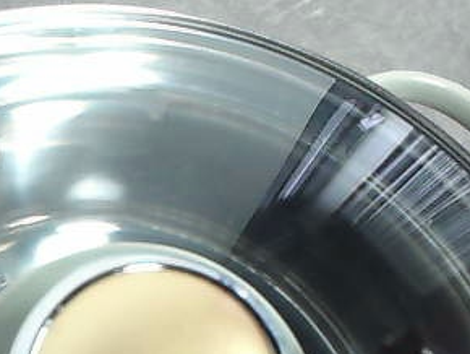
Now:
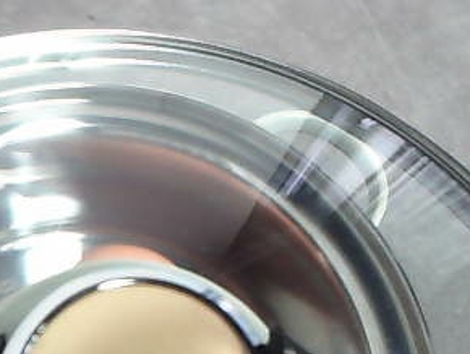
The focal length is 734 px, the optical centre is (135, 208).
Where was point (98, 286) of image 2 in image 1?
moved
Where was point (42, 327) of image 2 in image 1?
moved
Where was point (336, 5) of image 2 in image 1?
out of view
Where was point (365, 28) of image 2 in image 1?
out of view
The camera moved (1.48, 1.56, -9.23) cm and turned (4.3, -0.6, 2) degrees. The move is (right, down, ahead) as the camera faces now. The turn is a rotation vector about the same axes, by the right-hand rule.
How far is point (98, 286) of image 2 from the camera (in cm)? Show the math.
Match in image 1: it moved, so can't triangulate
Depth by eye ≈ 11.7 cm
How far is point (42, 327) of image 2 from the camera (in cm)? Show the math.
Match in image 1: it moved, so can't triangulate
Depth by eye ≈ 11.4 cm
